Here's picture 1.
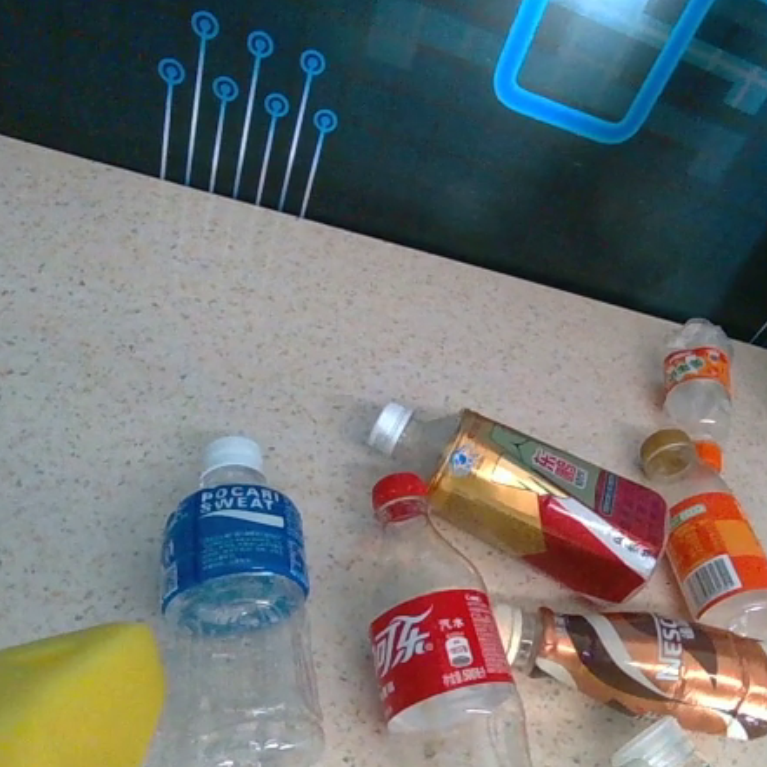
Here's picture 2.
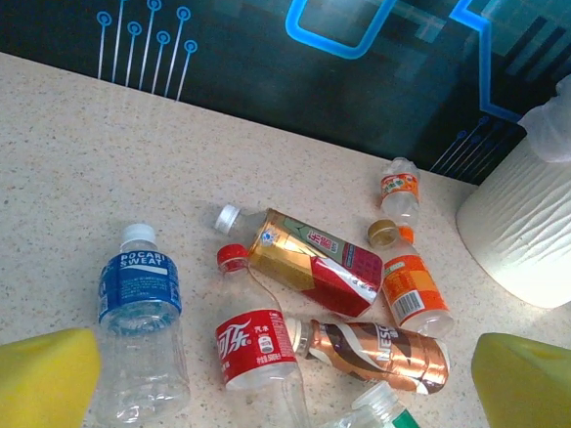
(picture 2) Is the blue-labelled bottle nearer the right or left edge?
left
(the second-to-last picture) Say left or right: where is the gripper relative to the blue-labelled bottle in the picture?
right
